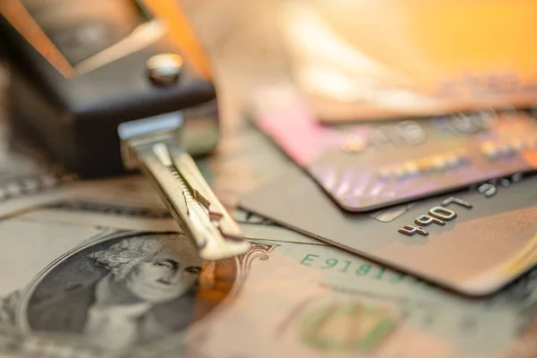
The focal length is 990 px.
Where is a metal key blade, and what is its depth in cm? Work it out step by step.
Position in the image: (188, 196)
Endpoints: (120, 132), (233, 255)
Size in pixels = √((233 − 120)² + (255 − 132)²) = 167 px
Physical size ≈ 2.8 cm
Distance = focal length × physical size / size in pixels = 990 × 2.8 / 167 = 16.6 cm
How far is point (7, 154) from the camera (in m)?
0.204
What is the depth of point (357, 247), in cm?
16.5
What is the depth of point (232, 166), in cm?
19.8
